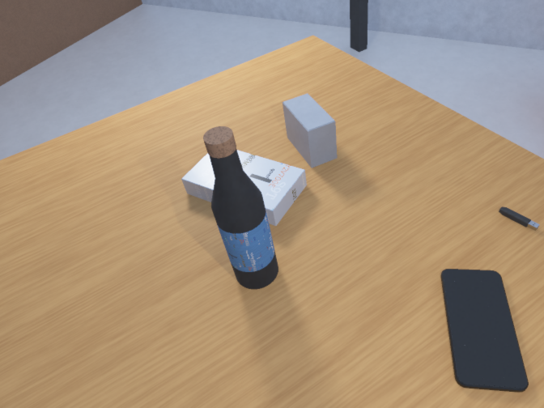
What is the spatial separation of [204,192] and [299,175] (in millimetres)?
154

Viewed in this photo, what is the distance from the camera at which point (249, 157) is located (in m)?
0.706

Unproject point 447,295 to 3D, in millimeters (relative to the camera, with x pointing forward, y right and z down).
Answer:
(507, 215, 111)

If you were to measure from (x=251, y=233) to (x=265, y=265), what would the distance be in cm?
7.0

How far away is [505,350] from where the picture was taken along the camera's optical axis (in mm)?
450

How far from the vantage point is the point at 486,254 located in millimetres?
548

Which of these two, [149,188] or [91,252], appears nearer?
[91,252]

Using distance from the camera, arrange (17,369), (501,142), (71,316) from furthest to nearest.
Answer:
1. (501,142)
2. (71,316)
3. (17,369)

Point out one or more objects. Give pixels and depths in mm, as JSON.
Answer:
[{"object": "bottle", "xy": [240, 213], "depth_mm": 463}, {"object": "block", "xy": [310, 129], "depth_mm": 663}, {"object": "plug", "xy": [518, 218], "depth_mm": 569}, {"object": "phone", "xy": [482, 331], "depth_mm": 469}]

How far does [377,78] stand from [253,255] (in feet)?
1.824

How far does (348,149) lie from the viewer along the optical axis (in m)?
0.739

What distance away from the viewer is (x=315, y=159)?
707 millimetres

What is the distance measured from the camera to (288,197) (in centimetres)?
64.5

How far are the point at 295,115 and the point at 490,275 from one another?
0.378 m

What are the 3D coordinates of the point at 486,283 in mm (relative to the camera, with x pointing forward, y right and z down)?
(509, 265, 99)

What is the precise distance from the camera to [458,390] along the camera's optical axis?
437mm

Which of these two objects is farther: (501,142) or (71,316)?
(501,142)

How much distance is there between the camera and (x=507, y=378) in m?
0.430
